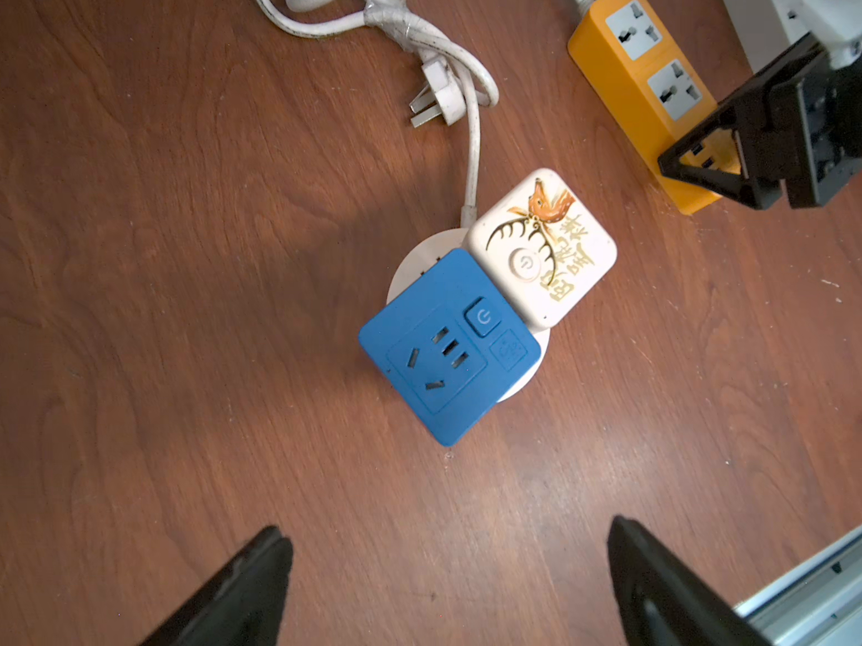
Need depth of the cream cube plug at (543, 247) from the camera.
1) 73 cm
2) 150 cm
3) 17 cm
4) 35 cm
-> 3
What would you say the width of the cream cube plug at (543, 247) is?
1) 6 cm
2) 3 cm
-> 1
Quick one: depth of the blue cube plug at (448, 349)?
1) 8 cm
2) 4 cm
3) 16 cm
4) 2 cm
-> 3
